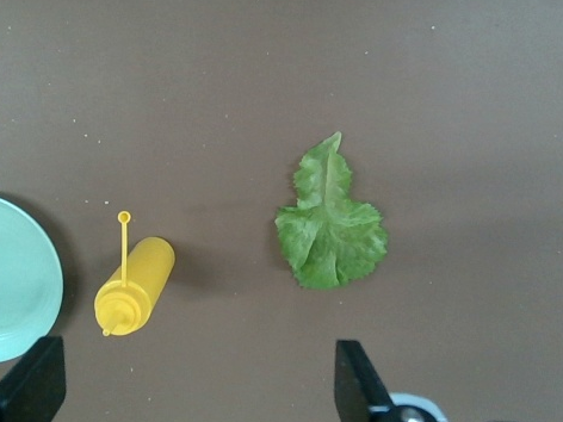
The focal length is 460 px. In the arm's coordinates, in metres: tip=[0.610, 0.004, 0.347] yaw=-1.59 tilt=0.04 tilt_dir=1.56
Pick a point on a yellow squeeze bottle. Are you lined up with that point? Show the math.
Yellow squeeze bottle: at (134, 286)
Spot straight below the gripper: (234, 199)
Error right in the image ≈ -0.079 m
Error up in the image ≈ -0.051 m
Image right, in the arm's axes = (cos(yaw), sin(yaw)) = (cos(-1.59), sin(-1.59)) = (-0.019, -1.000)
Image up, in the arm's axes = (-sin(yaw), cos(yaw)) = (1.000, -0.019)
Move = error right × image right + error up × image up = -0.079 × (-0.019, -1.000) + (-0.051) × (1.000, -0.019) = (-0.049, 0.080) m
Goal = tip + move = (0.610, 0.004) + (-0.049, 0.080) = (0.561, 0.084) m
Distance to move = √((-0.049)² + 0.080²) = 0.094 m
Lined up (within 0.02 m)? 0.094 ≥ 0.02, so no
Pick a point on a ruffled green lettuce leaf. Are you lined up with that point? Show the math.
Ruffled green lettuce leaf: at (329, 223)
Spot straight below the gripper: (234, 199)
Error right in the image ≈ 0.103 m
Error up in the image ≈ -0.025 m
Image right, in the arm's axes = (cos(yaw), sin(yaw)) = (cos(-1.59), sin(-1.59)) = (-0.019, -1.000)
Image up, in the arm's axes = (-sin(yaw), cos(yaw)) = (1.000, -0.019)
Move = error right × image right + error up × image up = 0.103 × (-0.019, -1.000) + (-0.025) × (1.000, -0.019) = (-0.027, -0.103) m
Goal = tip + move = (0.610, 0.004) + (-0.027, -0.103) = (0.583, -0.099) m
Distance to move = √((-0.027)² + (-0.103)²) = 0.106 m
Lined up (within 0.02 m)? 0.106 ≥ 0.02, so no
